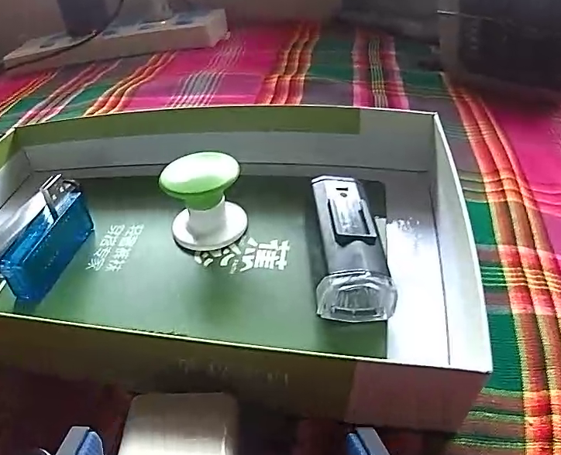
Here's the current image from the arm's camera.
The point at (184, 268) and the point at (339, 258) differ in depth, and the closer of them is the point at (339, 258).
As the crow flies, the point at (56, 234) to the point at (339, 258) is 12.3 cm.
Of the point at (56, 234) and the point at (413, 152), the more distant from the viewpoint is the point at (413, 152).
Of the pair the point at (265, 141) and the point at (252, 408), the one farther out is the point at (265, 141).
